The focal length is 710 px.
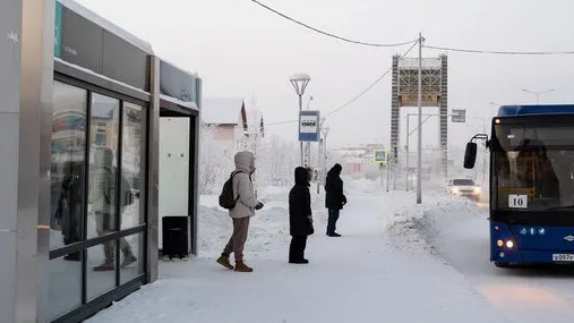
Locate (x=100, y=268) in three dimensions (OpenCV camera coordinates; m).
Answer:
(-2.14, 1.22, 8.04)

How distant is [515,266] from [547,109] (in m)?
3.07

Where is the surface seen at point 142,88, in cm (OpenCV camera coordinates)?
(-192, -96, 931)

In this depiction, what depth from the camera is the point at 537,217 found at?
11.8m

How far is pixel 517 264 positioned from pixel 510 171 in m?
2.56

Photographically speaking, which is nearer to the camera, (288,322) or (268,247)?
(288,322)

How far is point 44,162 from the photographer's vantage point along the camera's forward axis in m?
6.13

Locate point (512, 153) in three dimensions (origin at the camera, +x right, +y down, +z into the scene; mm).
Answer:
(3814, -136, 12160)

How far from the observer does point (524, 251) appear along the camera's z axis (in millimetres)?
11881

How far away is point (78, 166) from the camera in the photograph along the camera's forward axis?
725cm

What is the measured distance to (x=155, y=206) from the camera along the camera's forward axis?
32.8ft

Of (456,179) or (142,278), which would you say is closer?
(142,278)

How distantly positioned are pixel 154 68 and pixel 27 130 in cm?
381

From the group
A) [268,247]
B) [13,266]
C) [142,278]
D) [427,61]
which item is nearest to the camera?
[13,266]

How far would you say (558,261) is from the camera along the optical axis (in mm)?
11739

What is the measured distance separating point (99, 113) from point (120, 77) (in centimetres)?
72

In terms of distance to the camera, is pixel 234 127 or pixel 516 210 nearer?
pixel 516 210

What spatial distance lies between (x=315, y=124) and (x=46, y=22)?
18816 millimetres

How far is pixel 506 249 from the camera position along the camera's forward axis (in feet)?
39.3

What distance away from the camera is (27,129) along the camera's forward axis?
6.08 m

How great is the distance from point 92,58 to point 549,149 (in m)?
7.99

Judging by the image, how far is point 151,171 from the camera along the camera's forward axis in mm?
9765

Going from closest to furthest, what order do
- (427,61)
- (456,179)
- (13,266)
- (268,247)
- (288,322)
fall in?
(13,266), (288,322), (268,247), (456,179), (427,61)
